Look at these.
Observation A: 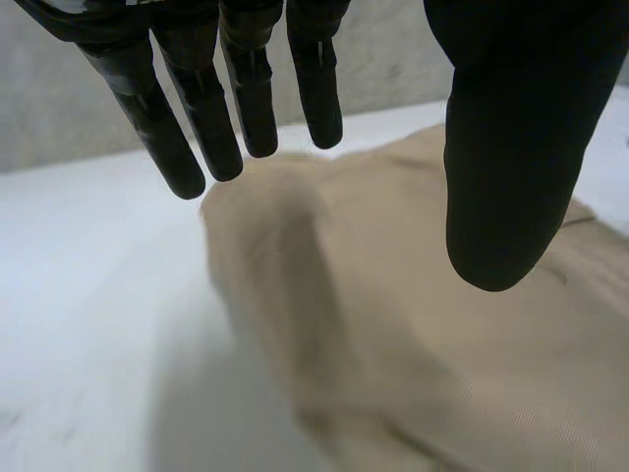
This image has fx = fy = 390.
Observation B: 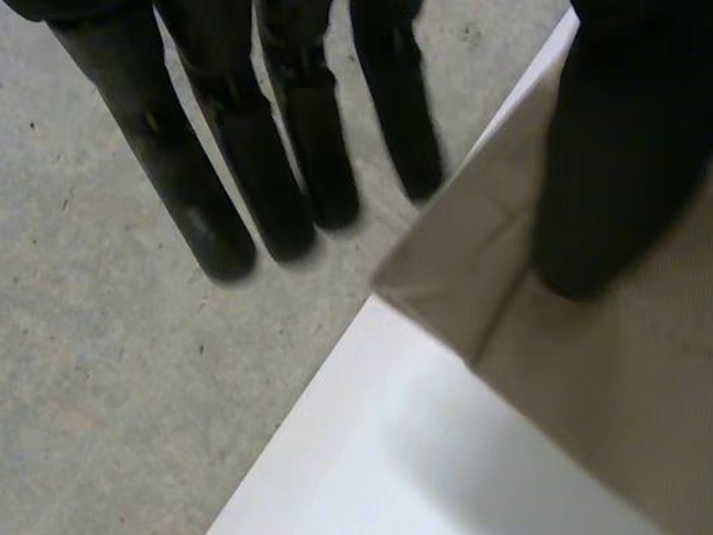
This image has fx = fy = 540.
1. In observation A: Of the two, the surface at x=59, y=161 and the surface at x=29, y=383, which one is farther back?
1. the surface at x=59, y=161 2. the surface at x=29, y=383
1. the surface at x=59, y=161
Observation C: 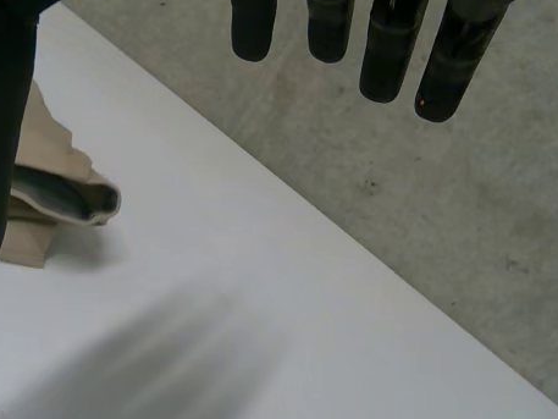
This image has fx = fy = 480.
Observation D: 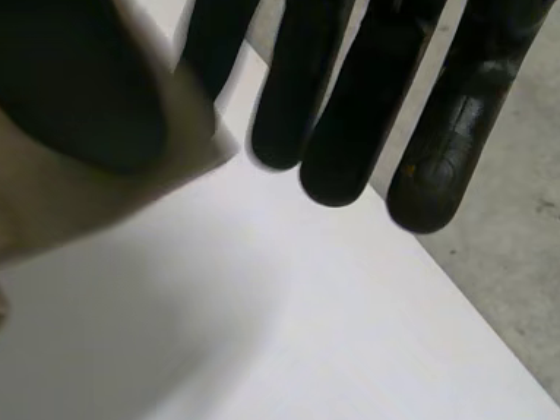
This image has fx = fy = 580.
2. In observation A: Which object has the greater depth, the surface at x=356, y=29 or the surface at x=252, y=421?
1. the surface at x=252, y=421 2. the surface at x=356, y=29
2. the surface at x=356, y=29
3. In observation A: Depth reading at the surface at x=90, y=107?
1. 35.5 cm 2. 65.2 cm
2. 65.2 cm
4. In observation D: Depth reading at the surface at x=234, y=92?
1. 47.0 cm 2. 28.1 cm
1. 47.0 cm
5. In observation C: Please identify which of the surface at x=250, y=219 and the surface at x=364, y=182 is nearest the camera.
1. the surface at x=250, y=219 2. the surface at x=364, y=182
1. the surface at x=250, y=219
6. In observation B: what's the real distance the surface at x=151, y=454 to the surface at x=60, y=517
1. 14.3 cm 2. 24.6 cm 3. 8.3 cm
3. 8.3 cm
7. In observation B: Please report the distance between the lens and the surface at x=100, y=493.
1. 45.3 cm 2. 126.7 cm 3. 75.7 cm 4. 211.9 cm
1. 45.3 cm
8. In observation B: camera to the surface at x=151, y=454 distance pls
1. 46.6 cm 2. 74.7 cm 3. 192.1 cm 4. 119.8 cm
1. 46.6 cm
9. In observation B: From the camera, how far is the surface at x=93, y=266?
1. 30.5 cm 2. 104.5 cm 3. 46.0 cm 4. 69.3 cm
3. 46.0 cm
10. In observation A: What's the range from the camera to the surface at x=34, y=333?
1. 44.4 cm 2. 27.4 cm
2. 27.4 cm
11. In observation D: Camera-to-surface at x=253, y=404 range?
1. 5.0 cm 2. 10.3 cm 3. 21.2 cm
3. 21.2 cm
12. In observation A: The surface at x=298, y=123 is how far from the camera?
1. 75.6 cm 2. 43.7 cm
1. 75.6 cm
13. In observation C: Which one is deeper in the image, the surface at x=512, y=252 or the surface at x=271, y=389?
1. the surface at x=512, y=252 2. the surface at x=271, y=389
1. the surface at x=512, y=252
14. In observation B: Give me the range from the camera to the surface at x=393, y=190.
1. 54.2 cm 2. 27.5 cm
1. 54.2 cm
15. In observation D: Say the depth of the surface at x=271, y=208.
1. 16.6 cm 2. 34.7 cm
2. 34.7 cm
